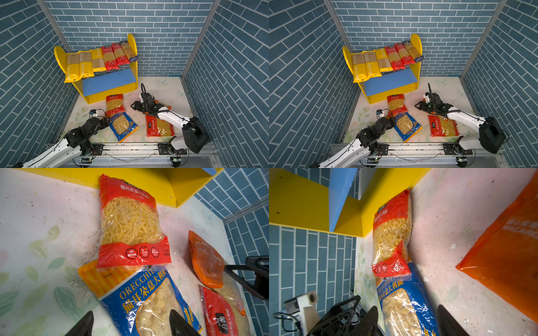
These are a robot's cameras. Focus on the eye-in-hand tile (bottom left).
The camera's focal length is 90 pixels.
The range from the camera to the blue orecchiette bag @ 145,299 is sixteen centimetres.
The horizontal and vertical correction to target the red short-pasta bag @ 131,223 is zero centimetres to the right and six centimetres up.
The gripper's remaining advance to be level with the red short-pasta bag @ 131,223 is fourteen centimetres.
Measured from the camera, the orange bag @ 206,261 is thirty-two centimetres away.
To bring the tool in line with the orange bag @ 206,261, nudge it right.
